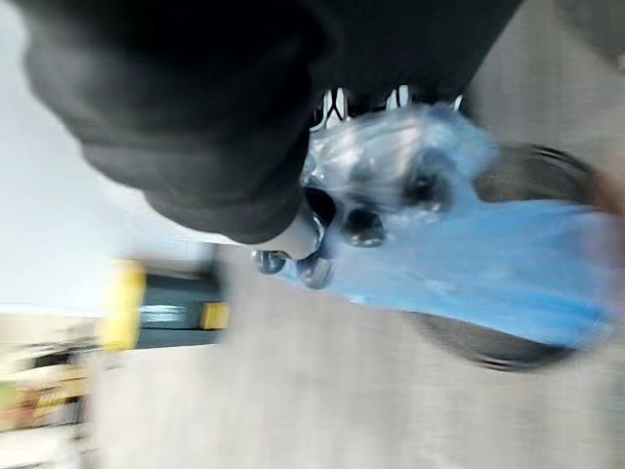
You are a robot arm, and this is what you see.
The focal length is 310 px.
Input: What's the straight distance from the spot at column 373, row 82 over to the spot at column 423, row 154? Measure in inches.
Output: 1.9in
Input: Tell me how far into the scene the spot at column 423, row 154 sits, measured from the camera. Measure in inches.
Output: 4.0in
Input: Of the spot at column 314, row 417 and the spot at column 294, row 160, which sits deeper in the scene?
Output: The spot at column 314, row 417
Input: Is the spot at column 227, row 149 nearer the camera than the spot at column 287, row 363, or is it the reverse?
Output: The spot at column 227, row 149
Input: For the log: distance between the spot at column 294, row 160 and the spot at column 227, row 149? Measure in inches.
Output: 0.7in
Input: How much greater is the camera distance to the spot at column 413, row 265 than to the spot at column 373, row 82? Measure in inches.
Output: 3.5in
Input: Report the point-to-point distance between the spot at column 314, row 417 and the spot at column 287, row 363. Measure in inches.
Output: 6.4in
